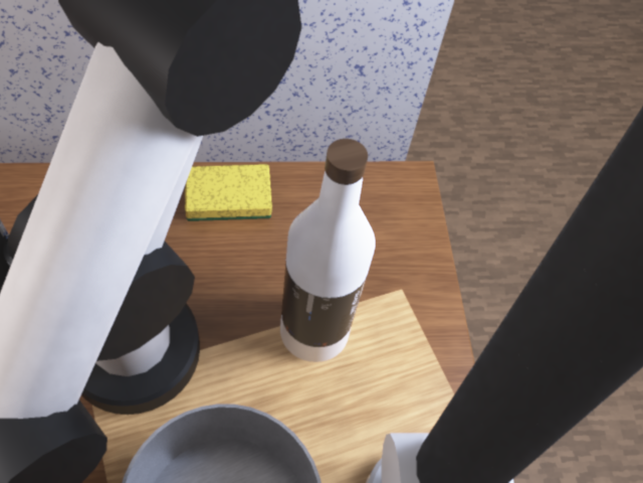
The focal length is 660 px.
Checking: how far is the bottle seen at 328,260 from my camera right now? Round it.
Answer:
Approx. 54 centimetres.
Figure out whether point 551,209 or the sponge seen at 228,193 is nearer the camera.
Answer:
The sponge seen at 228,193.
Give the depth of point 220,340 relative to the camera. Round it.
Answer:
Approx. 72 centimetres.
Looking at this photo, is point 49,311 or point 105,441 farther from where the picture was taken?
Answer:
Point 105,441.
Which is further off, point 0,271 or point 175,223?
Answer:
Point 175,223.
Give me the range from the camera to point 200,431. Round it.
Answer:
Approx. 62 centimetres.
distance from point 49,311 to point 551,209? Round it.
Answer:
Approx. 185 centimetres.
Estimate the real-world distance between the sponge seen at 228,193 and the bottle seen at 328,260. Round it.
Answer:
Approx. 28 centimetres.
